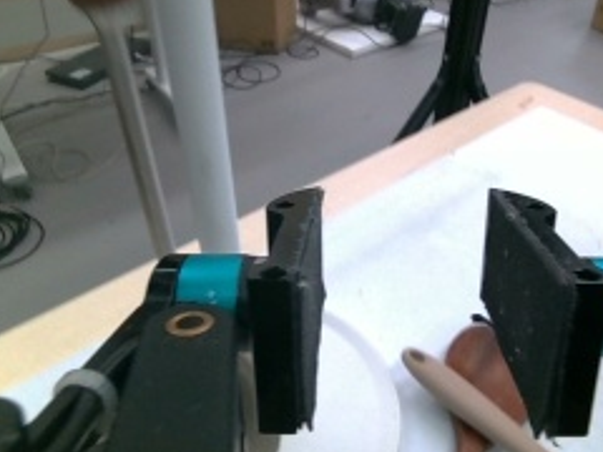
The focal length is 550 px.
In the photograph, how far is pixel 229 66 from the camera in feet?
7.59

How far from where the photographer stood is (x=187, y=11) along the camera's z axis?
182 millimetres

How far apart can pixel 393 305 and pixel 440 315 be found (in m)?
0.04

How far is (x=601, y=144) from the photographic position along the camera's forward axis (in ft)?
2.15

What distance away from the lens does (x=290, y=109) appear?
204.5cm

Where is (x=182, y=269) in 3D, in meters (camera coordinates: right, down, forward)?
(-0.017, 0.006, 0.082)

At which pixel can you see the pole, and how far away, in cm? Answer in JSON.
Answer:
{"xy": [189, 69], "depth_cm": 19.6}

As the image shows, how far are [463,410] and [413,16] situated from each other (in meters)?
2.41

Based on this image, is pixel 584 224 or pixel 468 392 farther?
pixel 584 224

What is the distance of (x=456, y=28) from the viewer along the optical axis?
148.5 cm

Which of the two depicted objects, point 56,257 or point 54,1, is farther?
point 54,1

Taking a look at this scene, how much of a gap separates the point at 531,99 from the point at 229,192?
0.67 metres

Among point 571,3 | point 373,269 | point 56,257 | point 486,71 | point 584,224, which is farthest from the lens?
point 571,3

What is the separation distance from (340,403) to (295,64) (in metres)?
2.14

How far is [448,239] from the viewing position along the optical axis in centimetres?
52.0

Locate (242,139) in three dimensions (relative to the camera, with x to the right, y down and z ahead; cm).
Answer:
(-19.6, -29.7, 187.9)

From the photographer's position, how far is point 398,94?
215.0 centimetres

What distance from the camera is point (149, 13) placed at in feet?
6.19
